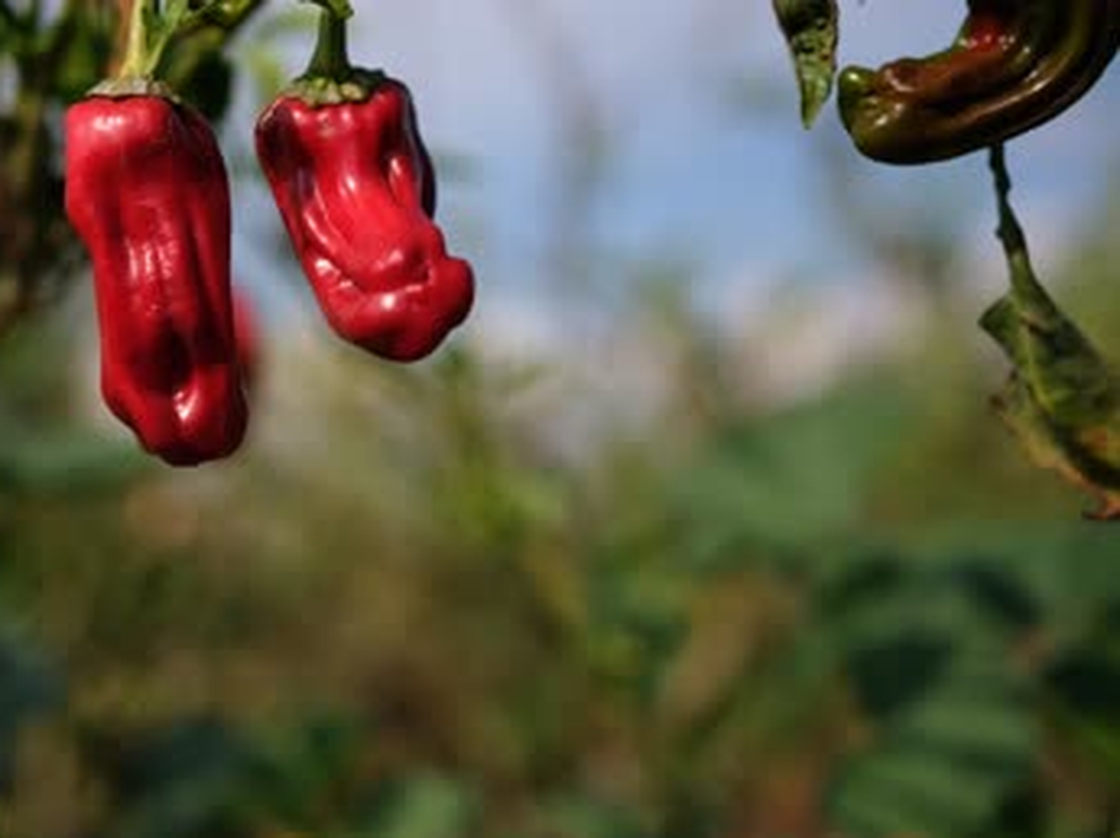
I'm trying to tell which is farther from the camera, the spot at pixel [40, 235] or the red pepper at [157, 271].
spot at pixel [40, 235]

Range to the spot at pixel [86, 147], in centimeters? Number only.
74

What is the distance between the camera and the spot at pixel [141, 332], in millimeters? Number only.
754

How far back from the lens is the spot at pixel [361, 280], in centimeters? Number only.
75

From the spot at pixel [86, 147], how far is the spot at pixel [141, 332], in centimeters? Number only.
5

